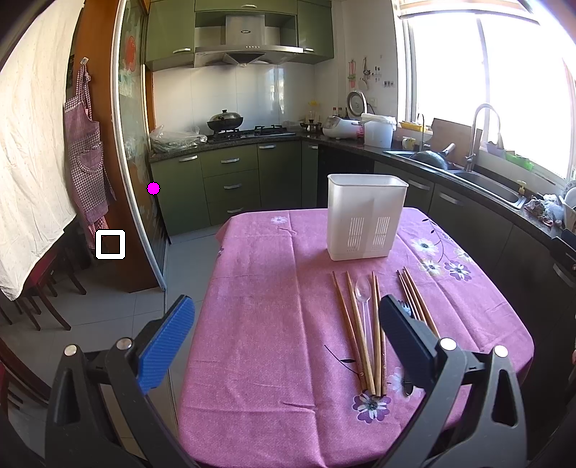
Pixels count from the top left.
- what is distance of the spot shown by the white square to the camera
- Roughly 1059 mm.
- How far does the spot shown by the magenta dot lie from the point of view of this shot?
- Roughly 1520 mm.
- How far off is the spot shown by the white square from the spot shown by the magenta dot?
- Roughly 634 mm.
